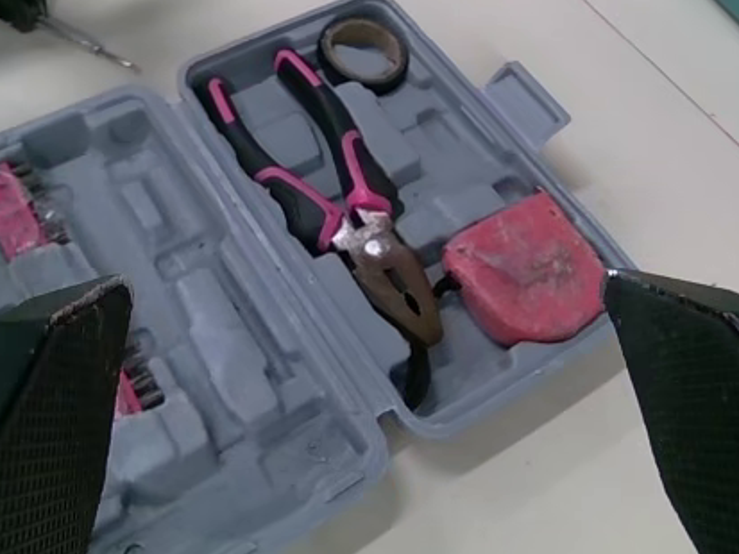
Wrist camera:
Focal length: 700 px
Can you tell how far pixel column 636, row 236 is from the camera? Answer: 321mm
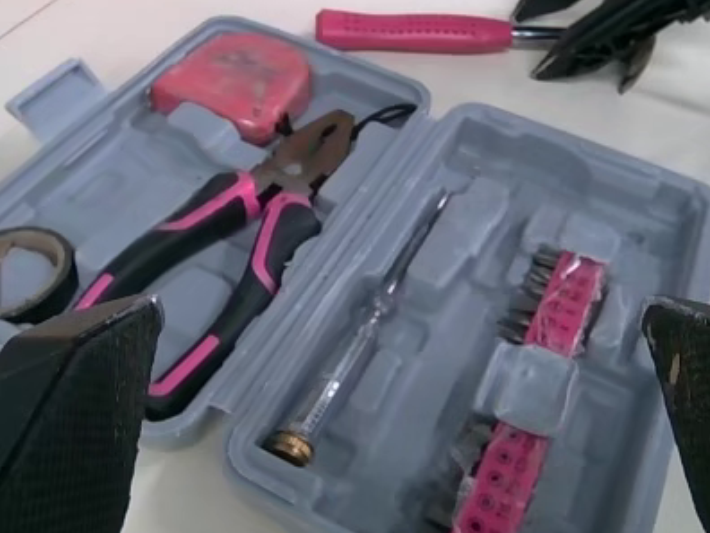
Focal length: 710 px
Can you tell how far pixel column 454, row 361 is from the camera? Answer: 239mm
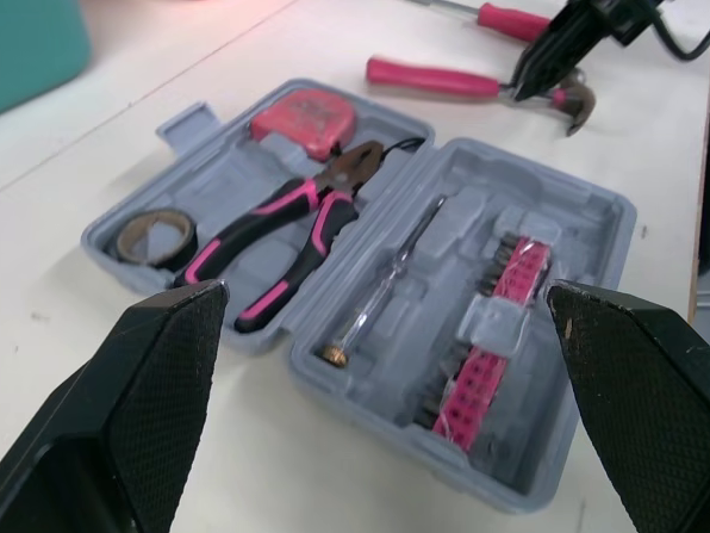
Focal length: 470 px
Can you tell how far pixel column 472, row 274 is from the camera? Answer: 248mm
